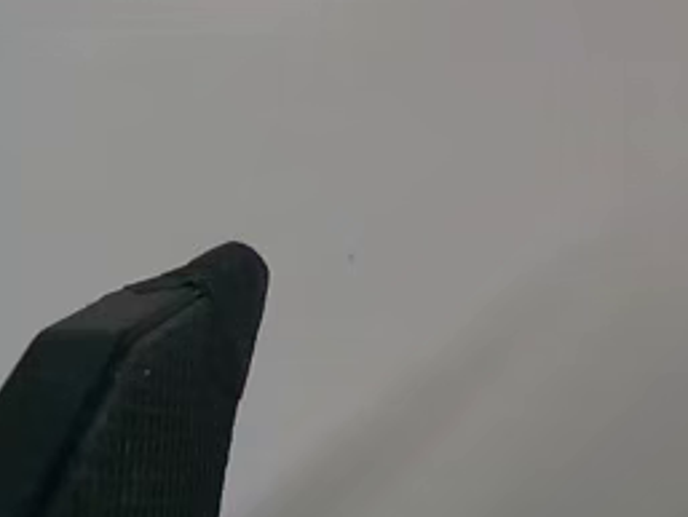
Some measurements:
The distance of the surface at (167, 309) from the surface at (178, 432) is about 10 millimetres.
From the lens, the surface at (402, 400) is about 177 millimetres away.
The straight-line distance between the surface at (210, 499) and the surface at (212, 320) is 15 millimetres.
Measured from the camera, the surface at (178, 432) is 84 millimetres away.
